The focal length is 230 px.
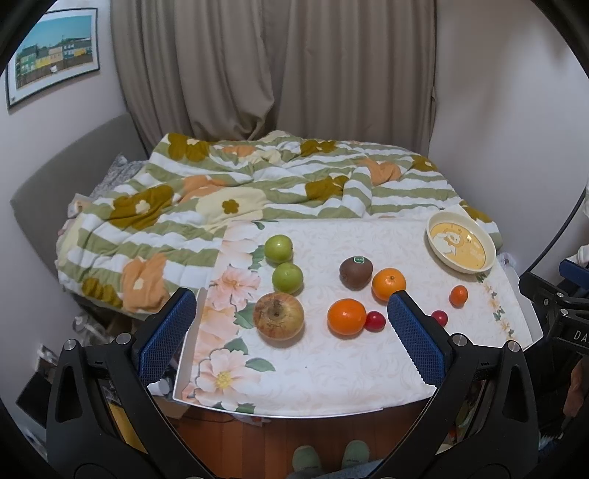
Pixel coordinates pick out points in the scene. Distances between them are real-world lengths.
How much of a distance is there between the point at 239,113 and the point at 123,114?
85.6cm

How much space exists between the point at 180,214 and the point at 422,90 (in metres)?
1.63

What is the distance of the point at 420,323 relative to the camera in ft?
0.25

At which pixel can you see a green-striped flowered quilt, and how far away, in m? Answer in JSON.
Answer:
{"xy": [258, 184], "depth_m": 0.983}

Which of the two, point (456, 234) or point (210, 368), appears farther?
point (456, 234)

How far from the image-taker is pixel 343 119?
141.0 centimetres

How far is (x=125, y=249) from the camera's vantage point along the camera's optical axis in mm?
690

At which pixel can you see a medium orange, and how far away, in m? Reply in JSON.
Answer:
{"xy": [347, 316], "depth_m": 0.298}

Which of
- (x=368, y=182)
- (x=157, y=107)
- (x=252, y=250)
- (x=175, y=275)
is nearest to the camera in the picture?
(x=252, y=250)

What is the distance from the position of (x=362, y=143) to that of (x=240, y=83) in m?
0.86

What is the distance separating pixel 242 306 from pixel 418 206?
30.19 inches

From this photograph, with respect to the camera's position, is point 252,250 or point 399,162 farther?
point 399,162

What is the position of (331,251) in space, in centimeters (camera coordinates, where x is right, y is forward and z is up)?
(7.6, 45.1, -5.1)

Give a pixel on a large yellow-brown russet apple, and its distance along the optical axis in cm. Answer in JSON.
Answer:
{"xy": [279, 320], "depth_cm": 28.6}

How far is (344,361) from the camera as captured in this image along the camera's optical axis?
28.1cm

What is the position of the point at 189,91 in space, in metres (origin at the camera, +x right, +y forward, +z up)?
(-0.650, 1.135, 0.845)

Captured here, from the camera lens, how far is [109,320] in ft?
2.54

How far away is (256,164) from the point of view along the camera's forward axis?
1.05 metres

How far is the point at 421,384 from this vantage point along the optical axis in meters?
0.23

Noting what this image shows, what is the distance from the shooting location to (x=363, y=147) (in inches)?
51.16
